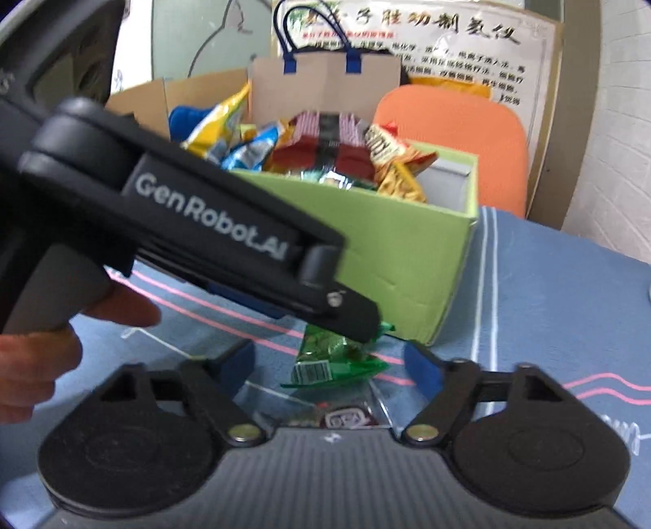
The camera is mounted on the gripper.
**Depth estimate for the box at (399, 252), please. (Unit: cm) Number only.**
15.3

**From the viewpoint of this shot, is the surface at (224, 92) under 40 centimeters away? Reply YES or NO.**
NO

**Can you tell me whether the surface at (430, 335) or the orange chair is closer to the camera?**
surface at (430, 335)

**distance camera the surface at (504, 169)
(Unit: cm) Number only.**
54.0

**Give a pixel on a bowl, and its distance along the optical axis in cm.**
Can't see any bowl

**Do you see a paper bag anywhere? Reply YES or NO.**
YES

